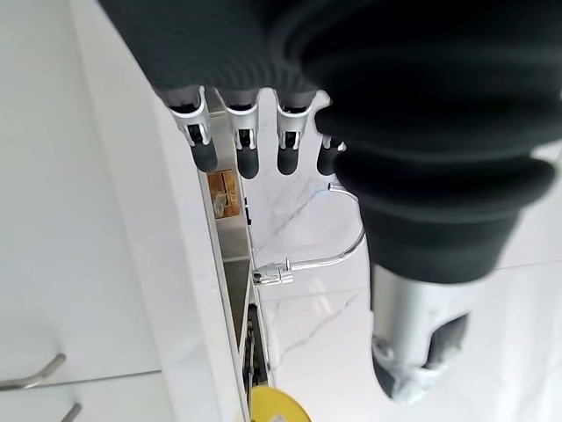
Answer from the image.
Can you tell me which is farther away, pixel (x=40, y=200) or pixel (x=284, y=169)? -> Pixel (x=40, y=200) is further away.
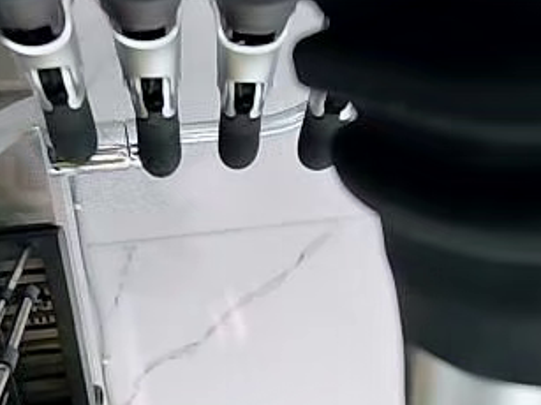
Can you tell me which is farther away, pixel (x=503, y=347) or pixel (x=67, y=124)? -> Pixel (x=67, y=124) is further away.
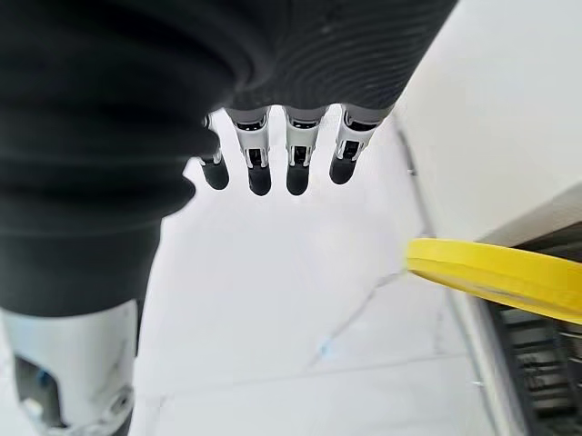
Can you tell me which is farther away, pixel (x=373, y=43) or pixel (x=556, y=381)? -> Pixel (x=556, y=381) is further away.
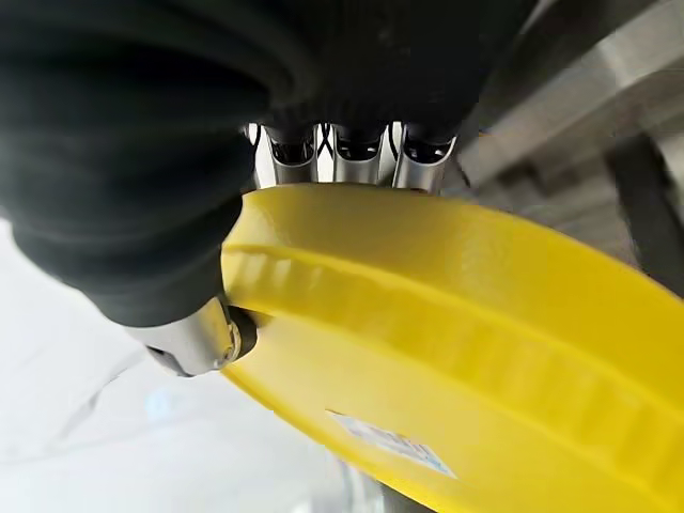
Can you tell me which is farther away, pixel (x=637, y=79) or pixel (x=92, y=257)? -> Pixel (x=637, y=79) is further away.
